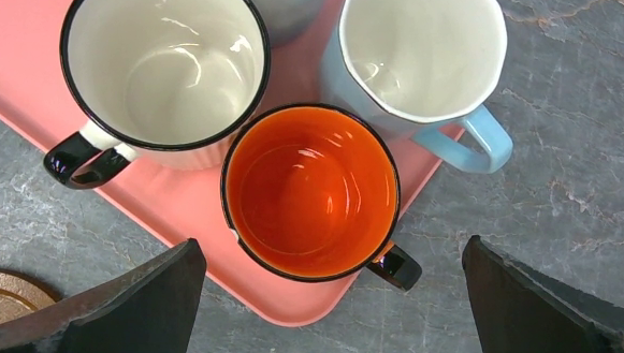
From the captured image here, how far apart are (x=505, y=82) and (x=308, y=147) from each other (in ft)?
0.538

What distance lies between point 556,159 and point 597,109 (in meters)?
0.057

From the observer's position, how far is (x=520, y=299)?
0.332ft

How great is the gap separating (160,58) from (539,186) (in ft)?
0.932

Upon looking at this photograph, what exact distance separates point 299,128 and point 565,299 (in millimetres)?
193

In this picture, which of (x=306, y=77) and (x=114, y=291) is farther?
(x=306, y=77)

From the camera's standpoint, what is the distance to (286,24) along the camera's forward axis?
275 mm

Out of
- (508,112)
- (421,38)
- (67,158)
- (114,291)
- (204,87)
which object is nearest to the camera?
(114,291)

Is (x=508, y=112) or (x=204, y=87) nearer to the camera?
(x=204, y=87)

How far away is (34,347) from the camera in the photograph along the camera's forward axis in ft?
0.226

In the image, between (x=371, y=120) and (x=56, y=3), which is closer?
(x=371, y=120)

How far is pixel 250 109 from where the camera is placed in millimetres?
216

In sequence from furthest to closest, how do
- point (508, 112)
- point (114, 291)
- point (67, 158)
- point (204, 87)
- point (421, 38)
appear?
point (508, 112) > point (204, 87) > point (421, 38) > point (67, 158) > point (114, 291)

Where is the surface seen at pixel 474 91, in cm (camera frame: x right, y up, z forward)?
(8.1, 4.2, 22.7)

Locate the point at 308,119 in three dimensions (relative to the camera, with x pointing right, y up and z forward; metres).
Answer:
(-0.001, 0.030, 0.250)

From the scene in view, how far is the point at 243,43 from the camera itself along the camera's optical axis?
253 mm

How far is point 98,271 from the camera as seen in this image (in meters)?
0.289

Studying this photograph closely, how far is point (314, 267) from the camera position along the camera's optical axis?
0.804 ft

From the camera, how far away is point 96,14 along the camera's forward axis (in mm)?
218

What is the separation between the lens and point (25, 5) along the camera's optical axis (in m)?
0.295

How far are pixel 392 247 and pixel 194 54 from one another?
0.176 meters

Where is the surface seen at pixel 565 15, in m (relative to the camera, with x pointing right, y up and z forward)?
(0.202, 0.128, 0.363)

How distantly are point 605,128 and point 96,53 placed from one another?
0.362 m
